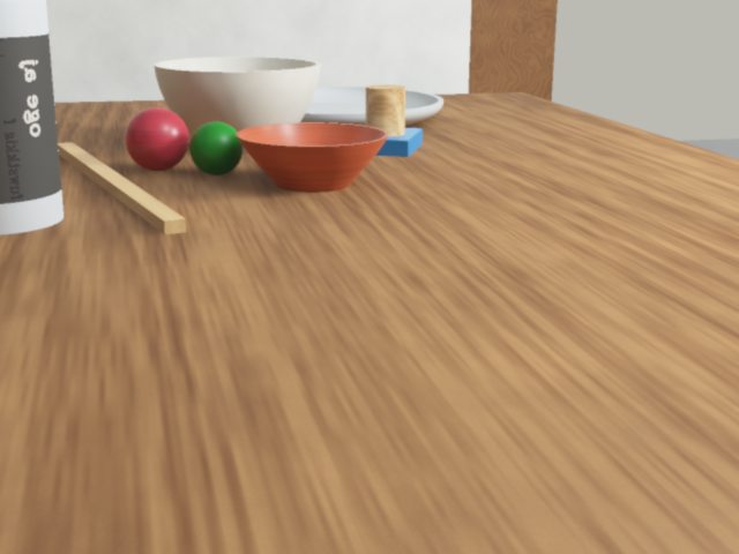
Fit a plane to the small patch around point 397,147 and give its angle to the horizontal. 89°
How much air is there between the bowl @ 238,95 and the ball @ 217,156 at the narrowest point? 4 cm
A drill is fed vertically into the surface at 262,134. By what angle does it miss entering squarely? 58°
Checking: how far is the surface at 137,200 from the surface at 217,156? 9 cm
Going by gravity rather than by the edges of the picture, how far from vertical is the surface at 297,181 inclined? 41°
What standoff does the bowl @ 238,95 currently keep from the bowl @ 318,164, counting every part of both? 5 cm
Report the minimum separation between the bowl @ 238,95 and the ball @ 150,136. 3 cm
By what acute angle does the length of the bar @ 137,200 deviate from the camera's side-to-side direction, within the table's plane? 62°
